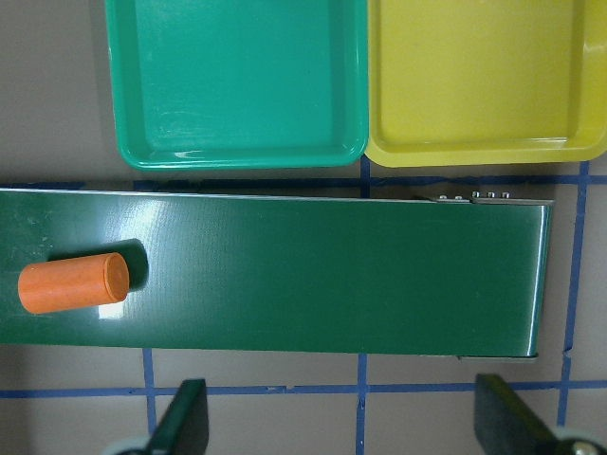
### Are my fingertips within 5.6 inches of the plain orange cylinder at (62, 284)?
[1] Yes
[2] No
2

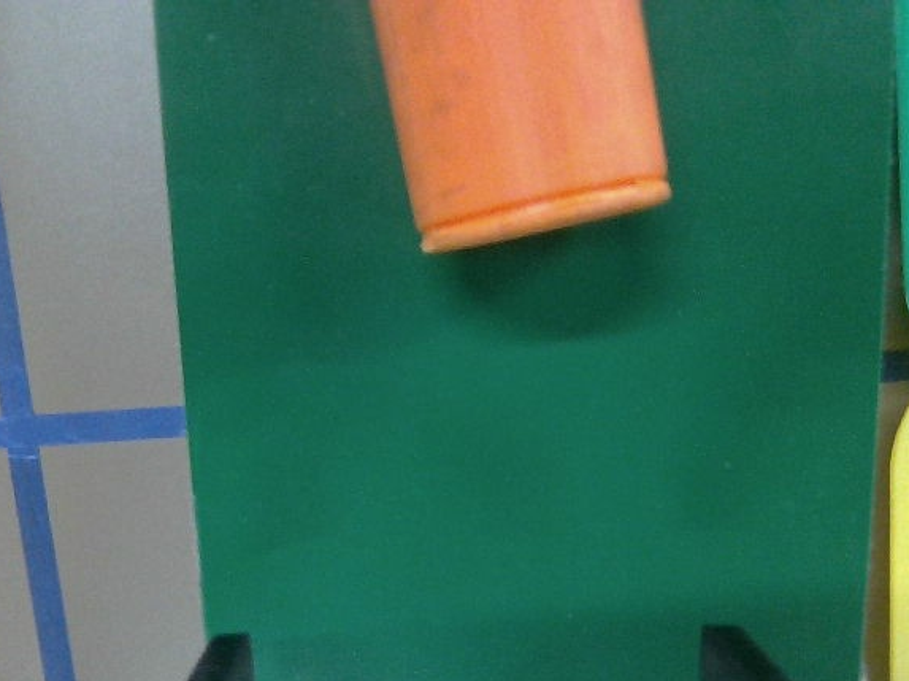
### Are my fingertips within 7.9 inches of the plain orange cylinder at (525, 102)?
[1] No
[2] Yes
2

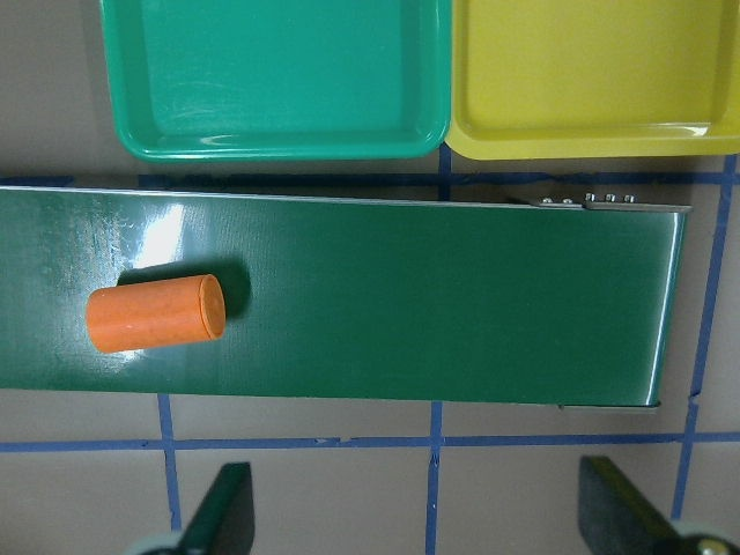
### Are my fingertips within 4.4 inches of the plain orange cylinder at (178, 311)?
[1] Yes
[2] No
2

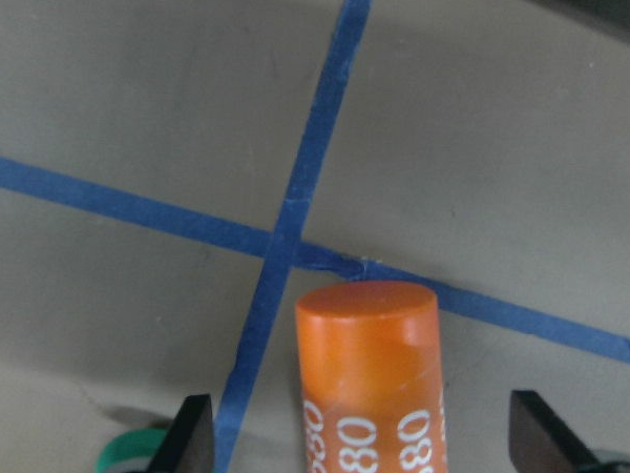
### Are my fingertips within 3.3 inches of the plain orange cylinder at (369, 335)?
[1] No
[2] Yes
2

